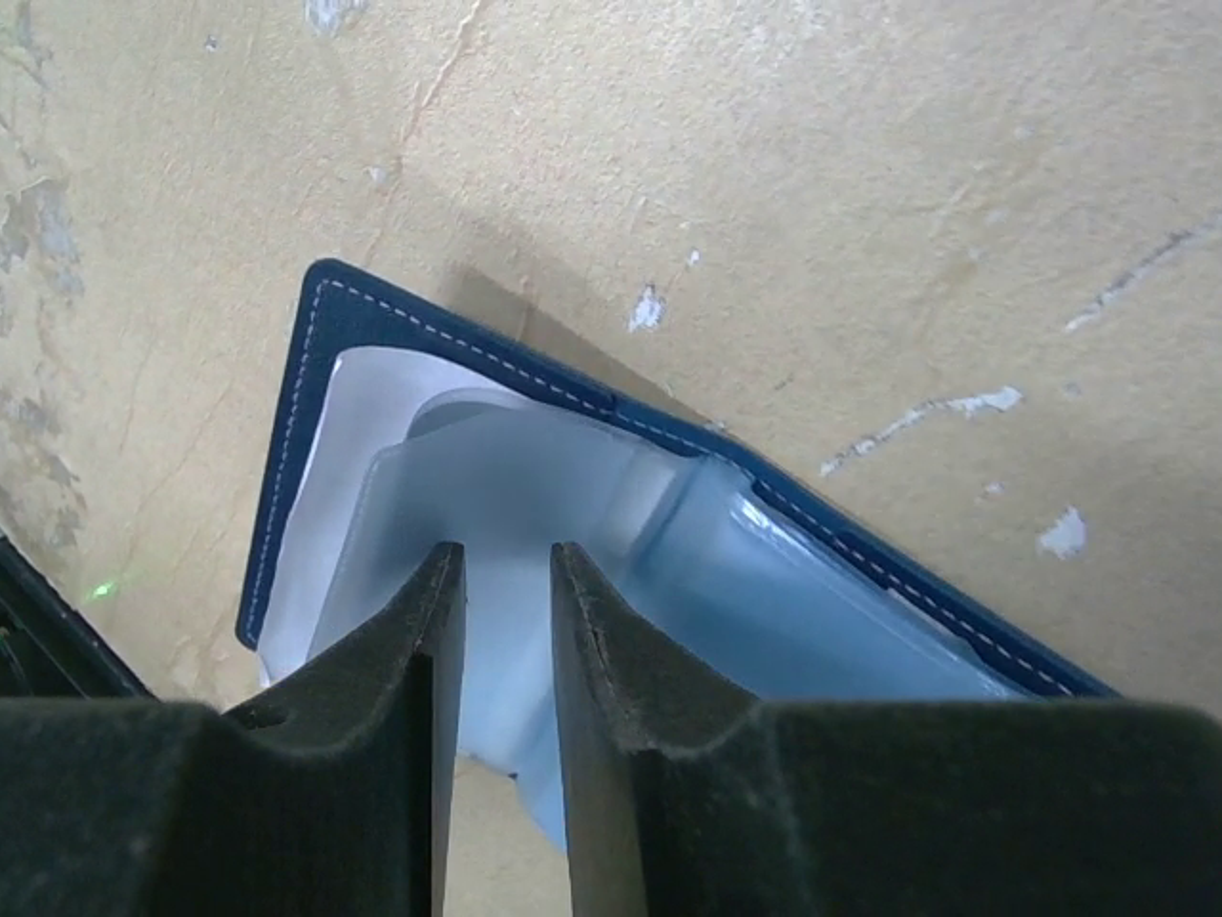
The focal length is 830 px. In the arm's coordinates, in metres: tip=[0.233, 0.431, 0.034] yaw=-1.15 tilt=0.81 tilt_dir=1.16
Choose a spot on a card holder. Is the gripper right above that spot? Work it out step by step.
Card holder: pixel (455, 348)
Where the gripper would land: (520, 549)
Offset right in the image ≈ -0.011 m
Offset up in the image ≈ 0.037 m
Image right, in the arm's axes = (cos(yaw), sin(yaw)) = (cos(-1.15), sin(-1.15)) = (0.408, -0.913)
Image up, in the arm's axes = (-sin(yaw), cos(yaw)) = (0.913, 0.408)
Move = offset right × image right + offset up × image up = -0.011 × (0.408, -0.913) + 0.037 × (0.913, 0.408) = (0.029, 0.025) m
Target = tip + move = (0.233, 0.431) + (0.029, 0.025) = (0.262, 0.456) m
Length of the move = √(0.029² + 0.025²) = 0.038 m
Lined up (within 0.02 m)? 0.038 ≥ 0.02, so no
